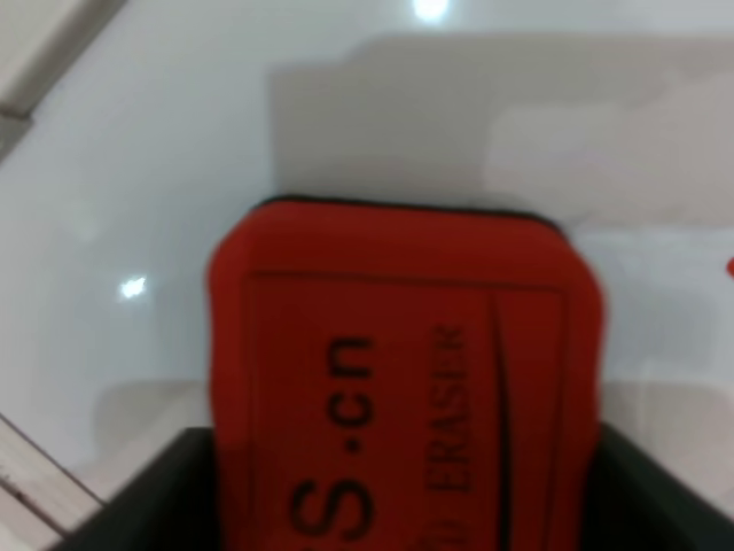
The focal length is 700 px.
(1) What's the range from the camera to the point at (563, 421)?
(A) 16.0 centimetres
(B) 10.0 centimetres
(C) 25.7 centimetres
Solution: B
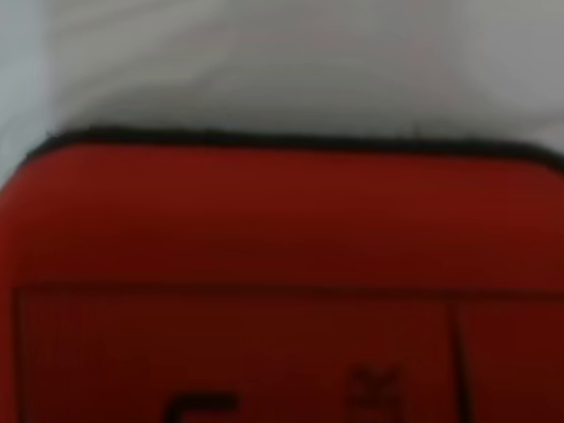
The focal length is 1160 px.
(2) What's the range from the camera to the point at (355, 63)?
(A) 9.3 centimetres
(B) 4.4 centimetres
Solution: A
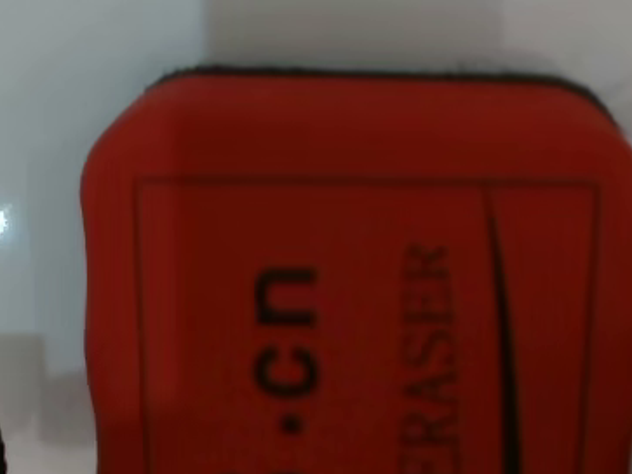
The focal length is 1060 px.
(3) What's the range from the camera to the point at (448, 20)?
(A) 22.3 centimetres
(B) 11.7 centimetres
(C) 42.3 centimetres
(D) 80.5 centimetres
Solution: B
